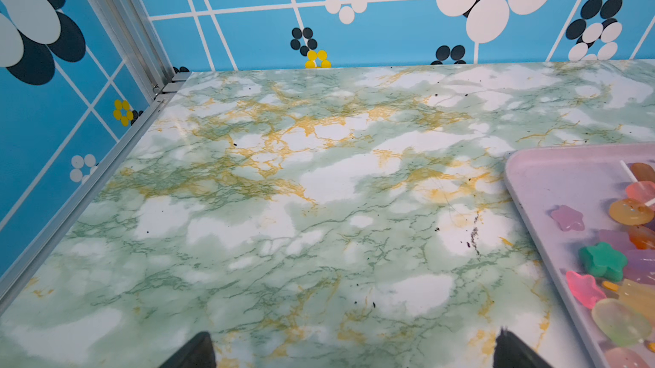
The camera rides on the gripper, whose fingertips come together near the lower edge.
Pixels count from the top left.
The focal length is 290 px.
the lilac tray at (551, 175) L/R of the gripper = right
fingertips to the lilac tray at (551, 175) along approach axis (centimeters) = 16.1
